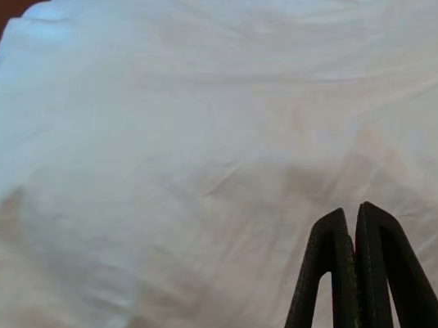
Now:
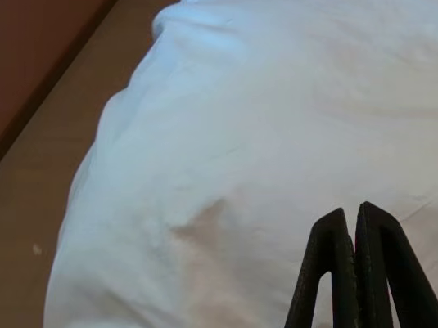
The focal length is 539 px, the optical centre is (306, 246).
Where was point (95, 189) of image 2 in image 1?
out of view
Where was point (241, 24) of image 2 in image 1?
[80, 14]
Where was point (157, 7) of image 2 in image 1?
hidden
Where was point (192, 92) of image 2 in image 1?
[12, 83]
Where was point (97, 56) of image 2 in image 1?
hidden
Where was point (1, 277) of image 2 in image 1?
out of view
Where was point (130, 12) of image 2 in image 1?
hidden
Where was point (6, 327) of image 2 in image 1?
out of view
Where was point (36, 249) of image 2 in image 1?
out of view
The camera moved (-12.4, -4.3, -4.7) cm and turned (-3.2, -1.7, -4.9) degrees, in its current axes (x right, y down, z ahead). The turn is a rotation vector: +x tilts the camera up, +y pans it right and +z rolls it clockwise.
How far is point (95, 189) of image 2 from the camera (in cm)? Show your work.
Same point in image 1: out of view, so can't triangulate
Estimated depth: about 51.2 cm
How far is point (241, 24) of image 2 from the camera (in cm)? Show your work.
Same point in image 1: (80, 14)
Lens distortion: small
Corrected for the turn = (80, 14) rotated by (3.2, 1.7, 4.9) degrees = (115, -38)
Shift in x = 115 - 241 = -126 px
Pixels from centre = 115 - 306 = -191 px
Depth = (focal length * move right - pixels from centre * move ahead) / shift = (539 * (-12.4) - (-191) * (-4.7)) / (-126) = (-6683.6 - 897.7) / (-126) = -7581.3 / (-126) = 60.2 cm
